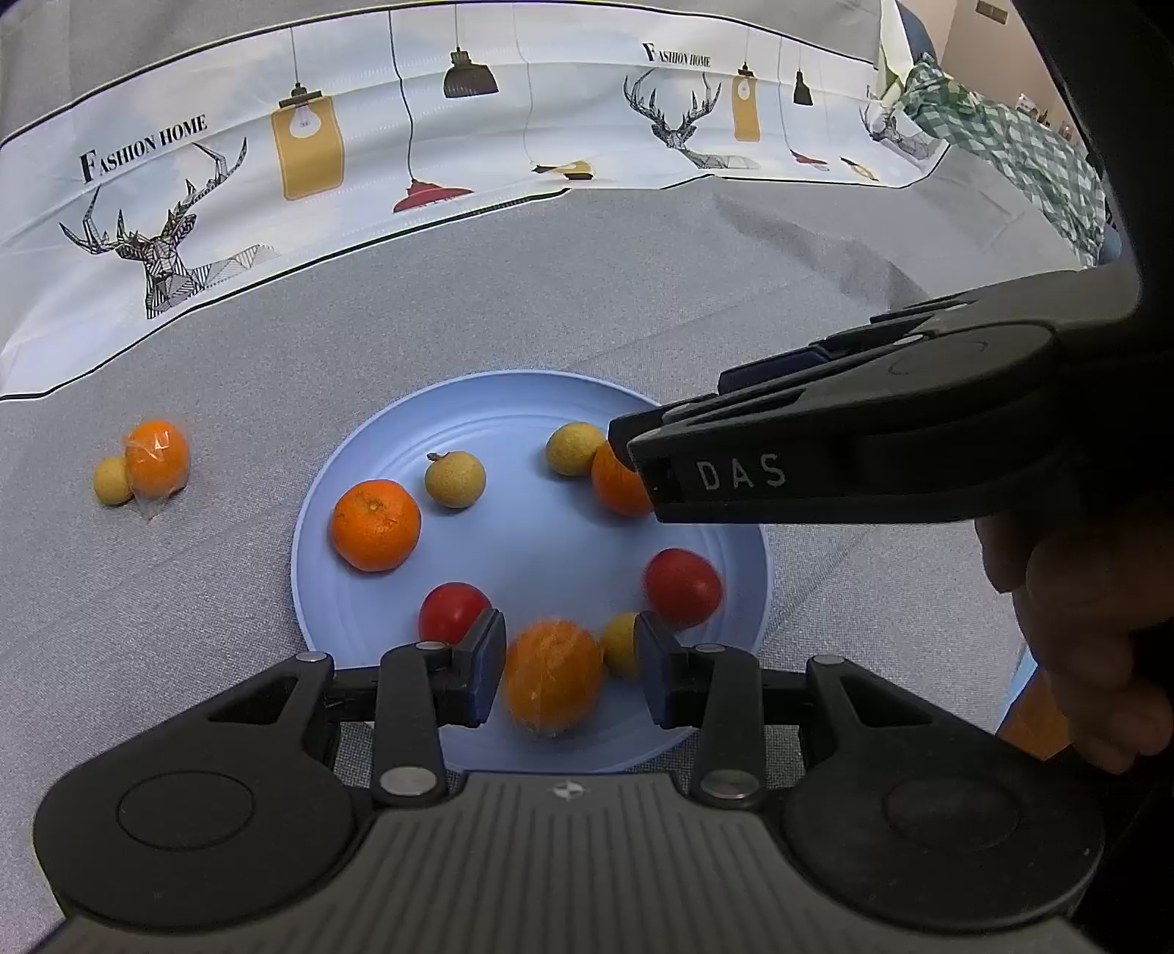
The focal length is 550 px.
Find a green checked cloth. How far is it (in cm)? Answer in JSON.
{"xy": [931, 104], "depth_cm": 74.5}
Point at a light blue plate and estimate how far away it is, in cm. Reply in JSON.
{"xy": [536, 544], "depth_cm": 24.0}
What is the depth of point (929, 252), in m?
0.56
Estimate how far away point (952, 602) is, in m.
0.24
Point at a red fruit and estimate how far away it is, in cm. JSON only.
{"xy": [682, 588], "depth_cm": 20.9}
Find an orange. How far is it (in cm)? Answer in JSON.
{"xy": [376, 514], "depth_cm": 20.9}
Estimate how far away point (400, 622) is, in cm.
21.0
